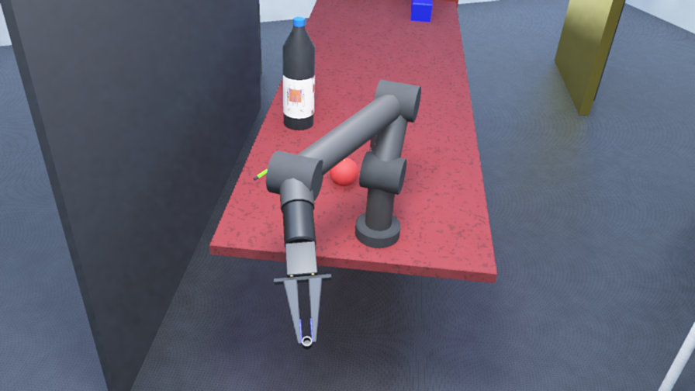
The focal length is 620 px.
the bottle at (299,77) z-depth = 1.67 m
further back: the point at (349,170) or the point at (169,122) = The point at (169,122)
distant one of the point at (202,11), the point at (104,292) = The point at (202,11)
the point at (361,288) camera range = 2.16 m
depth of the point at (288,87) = 1.70 m
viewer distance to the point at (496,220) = 2.52 m
